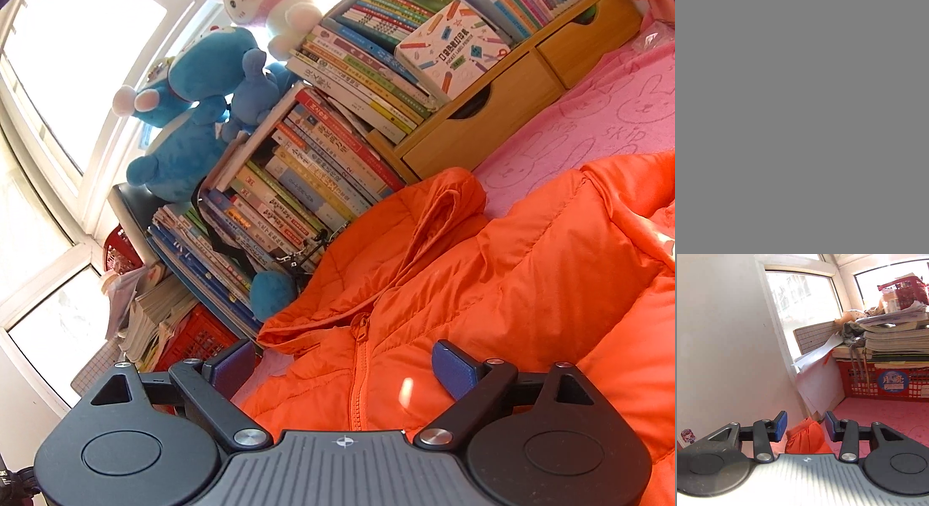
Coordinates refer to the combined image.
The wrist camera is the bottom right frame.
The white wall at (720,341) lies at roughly 23.8 centimetres from the camera.
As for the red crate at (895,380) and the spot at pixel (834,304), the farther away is the spot at pixel (834,304).
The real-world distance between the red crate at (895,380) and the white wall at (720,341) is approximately 45.9 centimetres.
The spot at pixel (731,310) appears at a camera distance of 24.6 centimetres.
